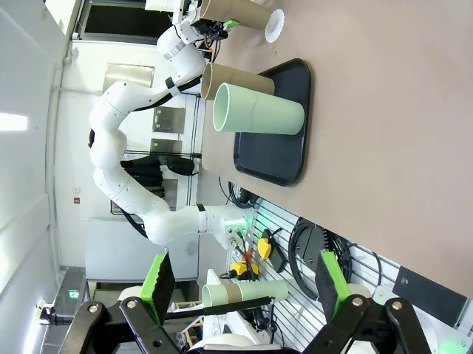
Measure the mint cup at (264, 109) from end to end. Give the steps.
Physical size: about 17.3 cm
Edges: (214, 107), (304, 111)
Size in the image = sqrt((304 - 214)^2 + (111 - 107)^2) = 90 px
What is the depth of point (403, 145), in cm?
29.3
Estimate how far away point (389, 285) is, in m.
0.44
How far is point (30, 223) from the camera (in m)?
2.69
